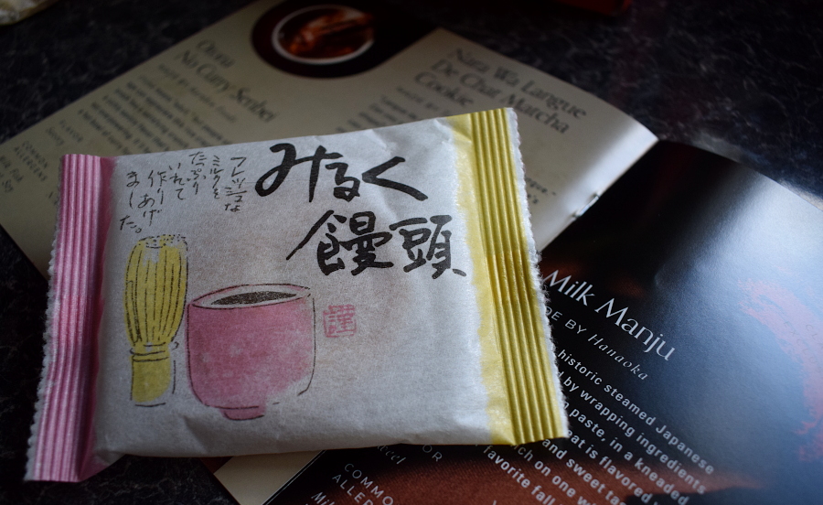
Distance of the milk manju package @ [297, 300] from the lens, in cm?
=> 14.1cm
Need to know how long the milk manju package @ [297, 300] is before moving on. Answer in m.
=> 0.102m
